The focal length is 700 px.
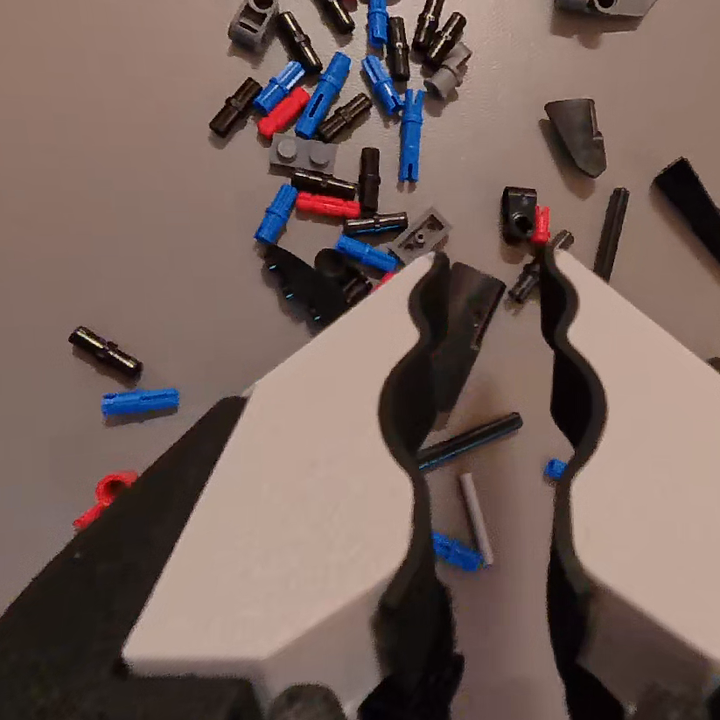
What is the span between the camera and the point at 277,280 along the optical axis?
0.605 feet

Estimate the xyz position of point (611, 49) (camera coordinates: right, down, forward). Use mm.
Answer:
(74, -91, 190)

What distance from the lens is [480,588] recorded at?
0.184 meters

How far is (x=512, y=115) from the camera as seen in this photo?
18.8 centimetres

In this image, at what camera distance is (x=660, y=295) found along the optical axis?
18.8 cm

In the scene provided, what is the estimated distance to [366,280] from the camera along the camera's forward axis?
180mm

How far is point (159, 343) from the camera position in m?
0.183

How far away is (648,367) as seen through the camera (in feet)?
0.305

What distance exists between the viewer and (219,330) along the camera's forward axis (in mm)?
184

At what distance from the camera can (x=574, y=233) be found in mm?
188
